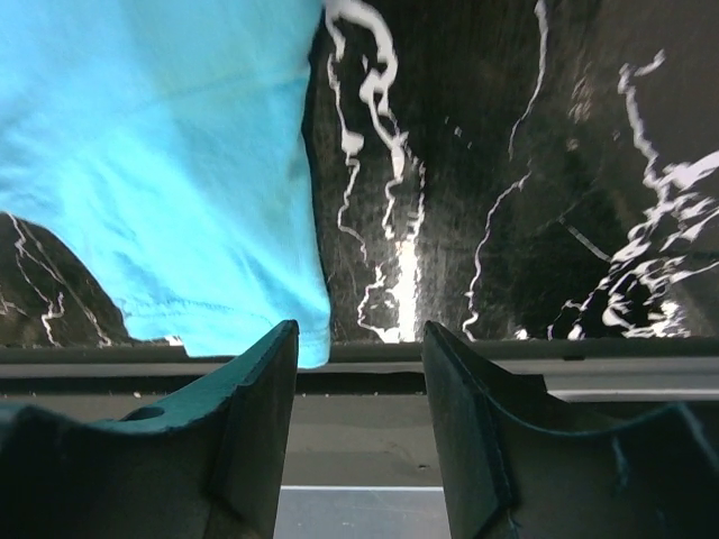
Query: Which is closer to the camera if you compare the spot at pixel (639, 256) and the spot at pixel (354, 474)?
Result: The spot at pixel (639, 256)
Query: Which is closer to the camera if you compare the spot at pixel (624, 349) and the spot at pixel (69, 70)?
Result: The spot at pixel (69, 70)
Query: Which is closer to the camera if you compare the spot at pixel (294, 218) and the spot at pixel (681, 303)?
Result: The spot at pixel (294, 218)
